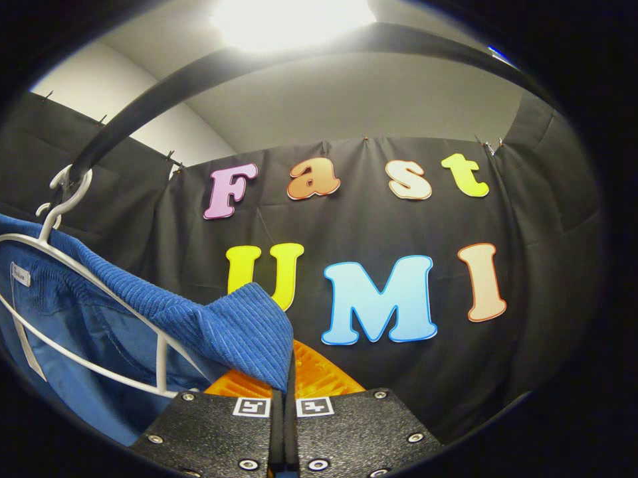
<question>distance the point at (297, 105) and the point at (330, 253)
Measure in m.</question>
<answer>around 2.112 m</answer>
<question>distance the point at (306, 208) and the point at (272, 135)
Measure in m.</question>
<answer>around 2.133 m</answer>
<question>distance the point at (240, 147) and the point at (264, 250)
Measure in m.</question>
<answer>around 2.442 m</answer>
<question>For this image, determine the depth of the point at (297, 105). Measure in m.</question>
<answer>around 1.917 m</answer>
